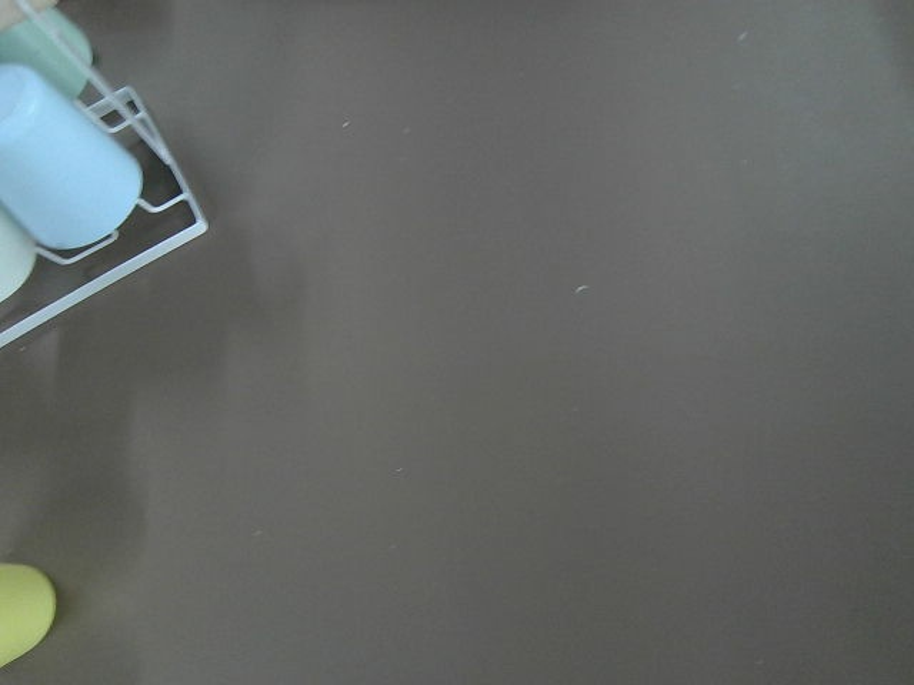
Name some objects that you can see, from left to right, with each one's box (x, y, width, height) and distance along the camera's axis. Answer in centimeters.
- light blue cup: [0, 64, 143, 186]; 37.2 cm
- white wire rack: [0, 0, 209, 347]; 49.8 cm
- green cup: [0, 7, 93, 93]; 39.0 cm
- green cup: [0, 564, 56, 104]; 41.4 cm

